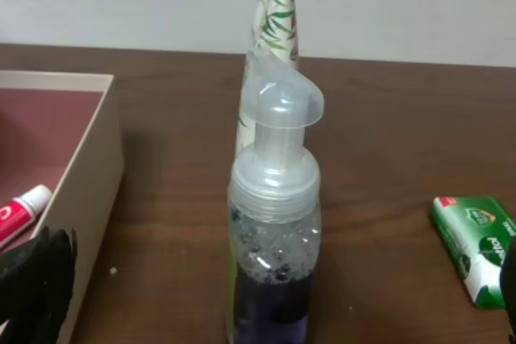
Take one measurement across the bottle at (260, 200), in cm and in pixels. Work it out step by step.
True size: about 4.1 cm
Endpoints: (229, 200), (318, 202)
Apparent size = sqrt((318 - 229)^2 + (202 - 200)^2) = 89 px
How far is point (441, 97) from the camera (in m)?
0.554
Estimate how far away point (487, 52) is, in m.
0.639
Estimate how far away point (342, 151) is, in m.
0.434
